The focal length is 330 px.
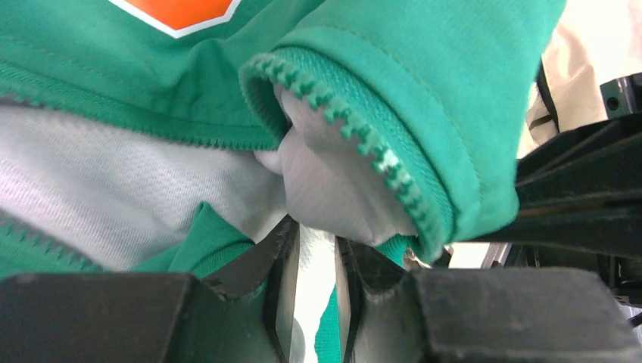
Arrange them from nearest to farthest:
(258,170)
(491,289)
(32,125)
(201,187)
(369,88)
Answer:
(491,289) → (369,88) → (32,125) → (201,187) → (258,170)

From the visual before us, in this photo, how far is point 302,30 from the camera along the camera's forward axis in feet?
0.26

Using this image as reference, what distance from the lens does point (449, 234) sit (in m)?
0.09

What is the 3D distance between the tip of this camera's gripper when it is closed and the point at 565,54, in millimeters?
278

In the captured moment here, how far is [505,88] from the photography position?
0.08m

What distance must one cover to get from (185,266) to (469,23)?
116 mm

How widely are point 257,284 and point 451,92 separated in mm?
63

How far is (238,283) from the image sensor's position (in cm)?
7.2

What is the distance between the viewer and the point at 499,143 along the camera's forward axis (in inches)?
3.34

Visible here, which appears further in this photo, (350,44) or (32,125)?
(32,125)

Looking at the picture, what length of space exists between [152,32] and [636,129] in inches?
7.10

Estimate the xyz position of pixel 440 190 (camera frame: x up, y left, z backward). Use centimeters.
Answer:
(-0.2, -3.0, -8.1)

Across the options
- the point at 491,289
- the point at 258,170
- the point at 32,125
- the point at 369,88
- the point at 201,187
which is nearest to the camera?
the point at 491,289

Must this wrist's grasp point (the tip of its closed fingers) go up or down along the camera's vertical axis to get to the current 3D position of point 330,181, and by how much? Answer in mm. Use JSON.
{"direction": "up", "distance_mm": 18}

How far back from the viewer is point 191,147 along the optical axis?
126mm

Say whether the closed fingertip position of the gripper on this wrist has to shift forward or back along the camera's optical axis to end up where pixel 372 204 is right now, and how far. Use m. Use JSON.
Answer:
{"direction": "back", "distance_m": 0.054}

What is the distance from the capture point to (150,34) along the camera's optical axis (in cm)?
11.6

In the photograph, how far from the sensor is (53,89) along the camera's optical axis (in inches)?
3.84

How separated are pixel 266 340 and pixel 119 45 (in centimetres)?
10.4

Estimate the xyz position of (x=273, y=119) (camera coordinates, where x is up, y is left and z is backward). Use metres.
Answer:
(0.022, 0.016, -0.109)

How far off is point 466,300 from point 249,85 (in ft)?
0.26

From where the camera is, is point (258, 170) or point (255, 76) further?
point (258, 170)

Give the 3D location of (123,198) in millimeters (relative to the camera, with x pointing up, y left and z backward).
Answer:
(-5, 66, -109)

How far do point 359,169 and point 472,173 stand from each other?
29 mm

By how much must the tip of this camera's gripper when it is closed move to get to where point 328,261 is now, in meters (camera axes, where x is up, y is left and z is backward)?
(-0.024, -0.007, -0.029)

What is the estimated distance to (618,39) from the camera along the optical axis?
0.874 feet

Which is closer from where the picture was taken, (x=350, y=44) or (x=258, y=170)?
(x=350, y=44)
